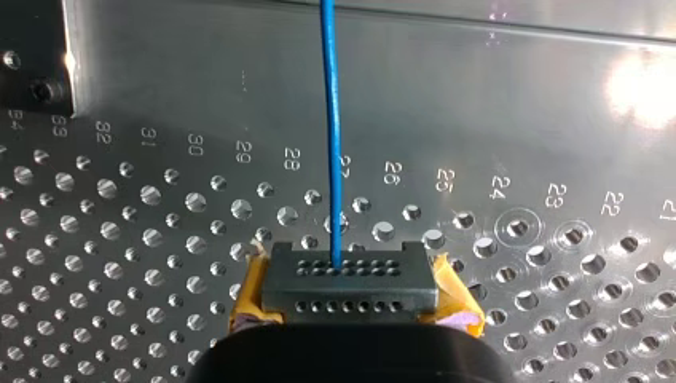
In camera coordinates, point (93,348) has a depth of 24.0 cm.
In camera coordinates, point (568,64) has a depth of 16.1 cm.
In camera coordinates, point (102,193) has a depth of 20.9 cm.
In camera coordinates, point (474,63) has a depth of 16.6 cm.
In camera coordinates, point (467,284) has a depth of 19.5 cm.
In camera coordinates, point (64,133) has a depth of 20.1 cm.
